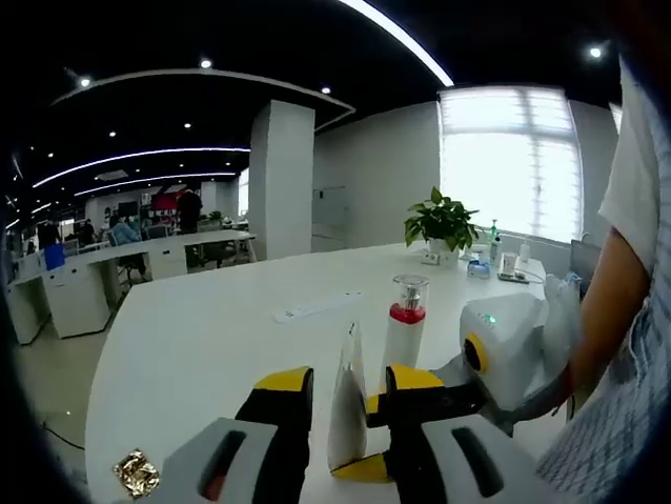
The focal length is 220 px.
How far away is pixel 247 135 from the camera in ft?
12.342

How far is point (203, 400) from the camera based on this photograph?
214 mm

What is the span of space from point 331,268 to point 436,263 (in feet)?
1.658

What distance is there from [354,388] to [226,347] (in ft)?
1.111

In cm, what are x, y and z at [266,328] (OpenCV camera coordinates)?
(-14.6, 15.9, 43.2)

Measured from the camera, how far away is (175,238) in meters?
2.248

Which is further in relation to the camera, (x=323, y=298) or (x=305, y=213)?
(x=305, y=213)

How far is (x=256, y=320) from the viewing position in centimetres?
46.4

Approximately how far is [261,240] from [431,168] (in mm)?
2273

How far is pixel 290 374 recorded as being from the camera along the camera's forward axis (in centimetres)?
9.4

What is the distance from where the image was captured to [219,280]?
2.407 feet

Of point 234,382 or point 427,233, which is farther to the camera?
point 427,233

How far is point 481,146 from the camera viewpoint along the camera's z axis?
180.5cm

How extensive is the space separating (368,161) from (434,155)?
40.51 inches

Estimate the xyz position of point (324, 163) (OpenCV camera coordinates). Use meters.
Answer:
(-0.203, -1.553, 3.694)

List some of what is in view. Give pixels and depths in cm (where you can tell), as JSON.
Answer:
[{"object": "potted plant", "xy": [441, 221], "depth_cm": 96.6}, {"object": "white bottle", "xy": [404, 321], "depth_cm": 23.8}, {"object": "gold foil scrap", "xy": [136, 474]}, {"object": "long white table", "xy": [209, 337], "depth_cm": 37.4}, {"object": "power strip", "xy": [314, 307], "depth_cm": 54.2}]

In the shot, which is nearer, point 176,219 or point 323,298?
point 323,298

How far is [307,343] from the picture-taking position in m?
0.386
